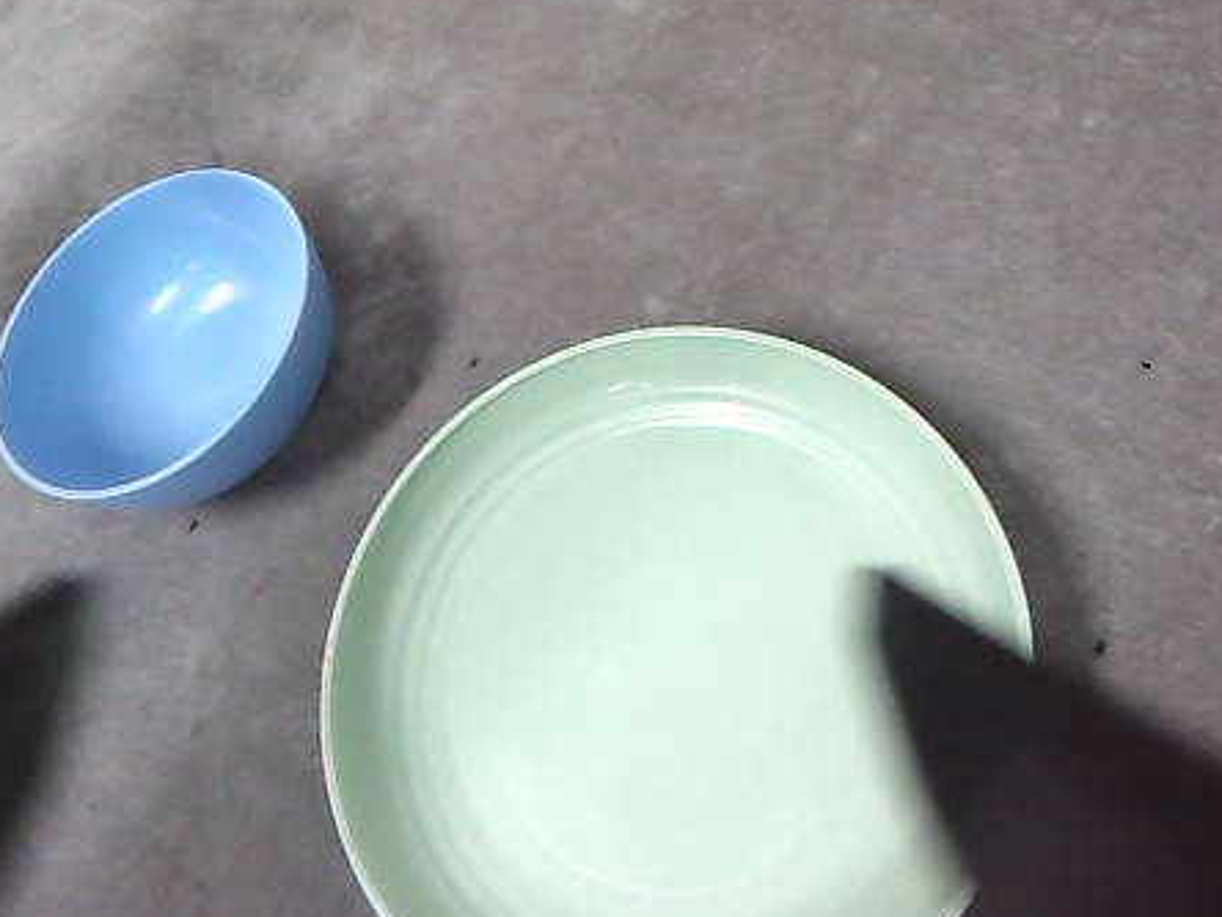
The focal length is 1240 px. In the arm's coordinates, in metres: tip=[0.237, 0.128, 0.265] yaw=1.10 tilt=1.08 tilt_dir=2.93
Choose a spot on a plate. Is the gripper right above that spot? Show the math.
Plate: at (675, 651)
Going straight down, the gripper lands: below the picture
Error right in the picture ≈ -0.045 m
Error up in the picture ≈ 0.087 m
Picture right, in the arm's axes = (cos(yaw), sin(yaw)) = (cos(1.10), sin(1.10)) = (0.454, 0.891)
Picture up, in the arm's axes = (-sin(yaw), cos(yaw)) = (-0.891, 0.454)
Move = error right × picture right + error up × picture up = -0.045 × (0.454, 0.891) + 0.087 × (-0.891, 0.454) = (-0.098, -0.001) m
Target = tip + move = (0.237, 0.128) + (-0.098, -0.001) = (0.139, 0.127) m
Distance to move = √((-0.098)² + (-0.001)²) = 0.098 m
Lined up (within 0.02 m)? 0.098 ≥ 0.02, so no
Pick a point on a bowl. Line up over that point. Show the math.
Bowl: at (158, 337)
Going straight down, the gripper lands: below the picture
Error right in the picture ≈ -0.241 m
Error up in the picture ≈ 0.244 m
Picture right, in the arm's axes = (cos(yaw), sin(yaw)) = (cos(1.10), sin(1.10)) = (0.454, 0.891)
Picture up, in the arm's axes = (-sin(yaw), cos(yaw)) = (-0.891, 0.454)
Move = error right × picture right + error up × picture up = -0.241 × (0.454, 0.891) + 0.244 × (-0.891, 0.454) = (-0.327, -0.104) m
Target = tip + move = (0.237, 0.128) + (-0.327, -0.104) = (-0.090, 0.024) m
Distance to move = √((-0.327)² + (-0.104)²) = 0.343 m
Already lined up (within 0.02 m)? 0.343 ≥ 0.02, so no
